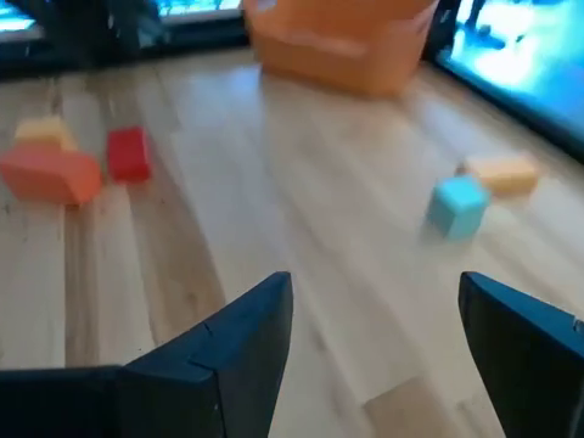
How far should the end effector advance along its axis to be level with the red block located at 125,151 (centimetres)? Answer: 22.8
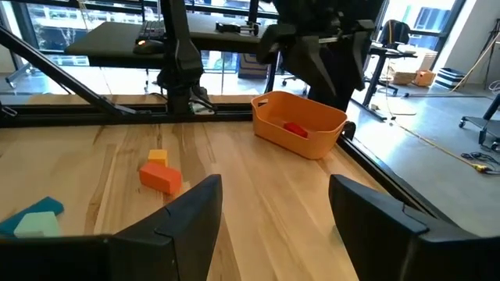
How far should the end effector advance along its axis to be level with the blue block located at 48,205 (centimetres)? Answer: 19.1
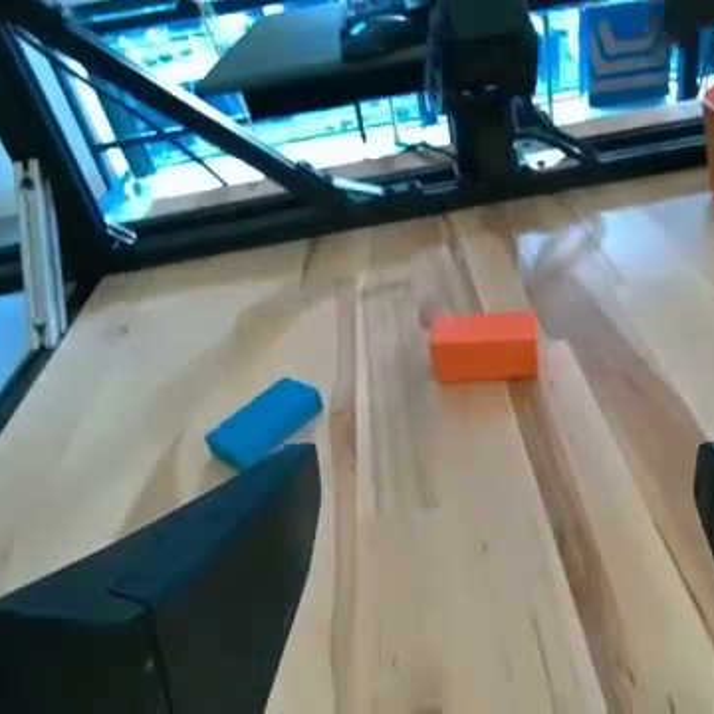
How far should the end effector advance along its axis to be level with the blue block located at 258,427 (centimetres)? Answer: 21.9
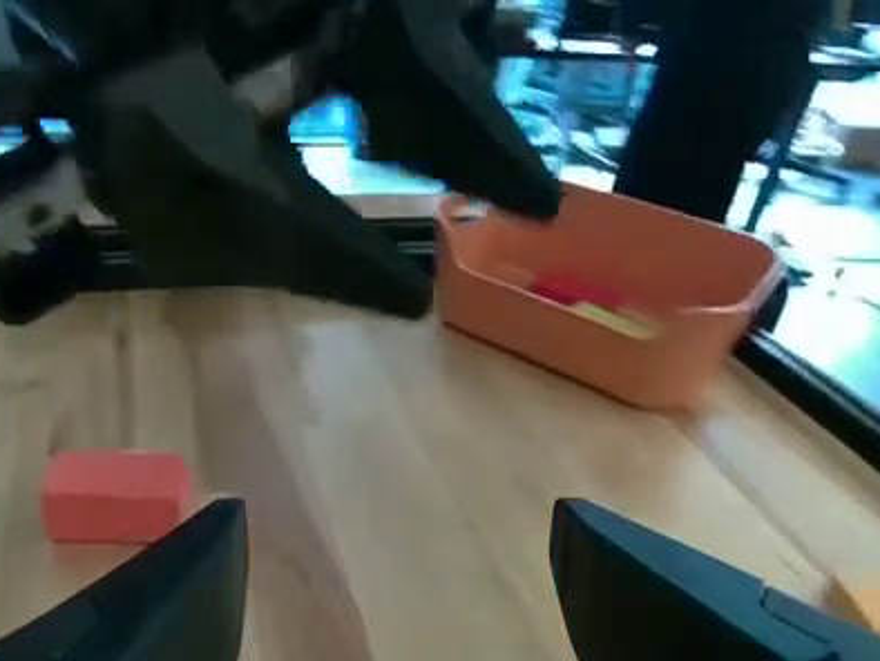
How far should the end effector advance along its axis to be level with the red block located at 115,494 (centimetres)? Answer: 18.0
